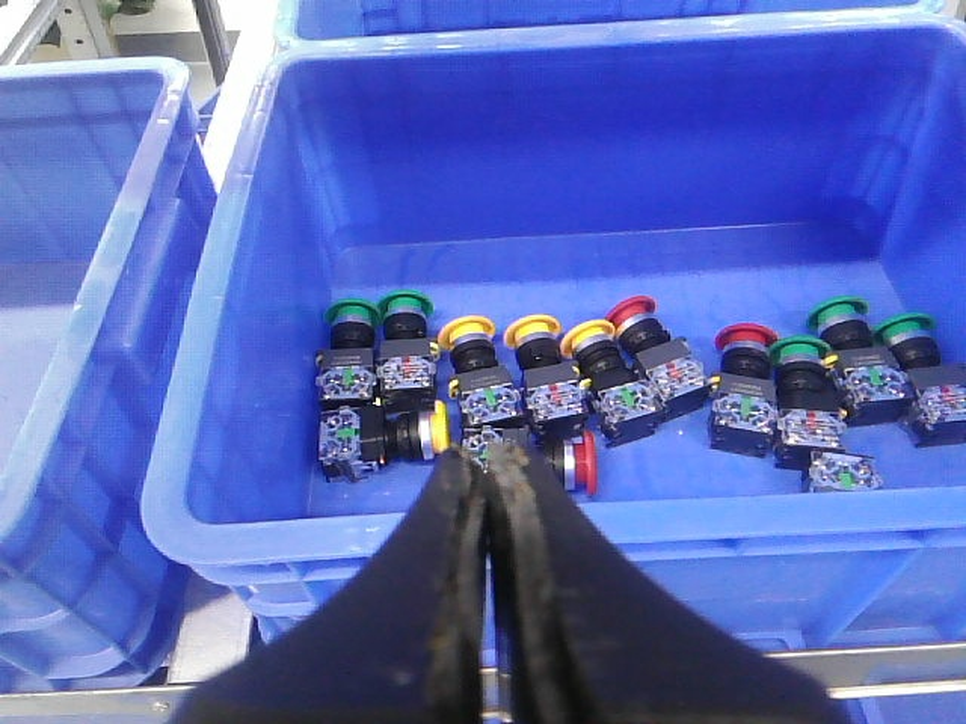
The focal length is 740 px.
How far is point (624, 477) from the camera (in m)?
0.438
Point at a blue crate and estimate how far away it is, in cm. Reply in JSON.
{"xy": [106, 184], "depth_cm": 51.0}
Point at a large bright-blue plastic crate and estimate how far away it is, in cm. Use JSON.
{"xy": [756, 166], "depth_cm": 52.4}
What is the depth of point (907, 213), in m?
0.503
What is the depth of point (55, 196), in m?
0.516
